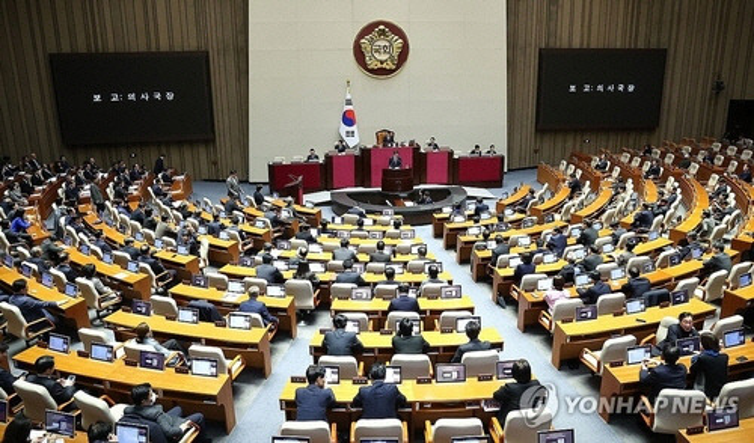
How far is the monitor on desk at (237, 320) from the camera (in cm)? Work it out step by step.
Endpoints: (226, 320), (250, 320)
True size ≈ 33.6 cm
Apparent size = 250 − 226 = 24 px
Focal length ≈ 610 px
Depth = focal length × true size ÷ apparent size = 610 × 33.6 ÷ 24 = 854.0 cm
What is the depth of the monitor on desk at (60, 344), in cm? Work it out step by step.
Endpoints: (48, 341), (70, 345)
True size ≈ 28.7 cm
Apparent size = √((70 − 48)² + (345 − 341)²) = 22 px
Depth = focal length × true size ÷ apparent size = 610 × 28.7 ÷ 22 = 795.8 cm
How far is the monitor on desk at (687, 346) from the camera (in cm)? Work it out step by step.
Endpoints: (675, 345), (700, 345)
True size ≈ 30.2 cm
Apparent size = 700 − 675 = 25 px
Depth = focal length × true size ÷ apparent size = 610 × 30.2 ÷ 25 = 736.9 cm
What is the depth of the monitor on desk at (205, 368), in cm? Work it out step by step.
Endpoints: (190, 366), (217, 368)
True size ≈ 31.8 cm
Apparent size = √((217 − 190)² + (368 − 366)²) = 27 px
Depth = focal length × true size ÷ apparent size = 610 × 31.8 ÷ 27 = 718.4 cm
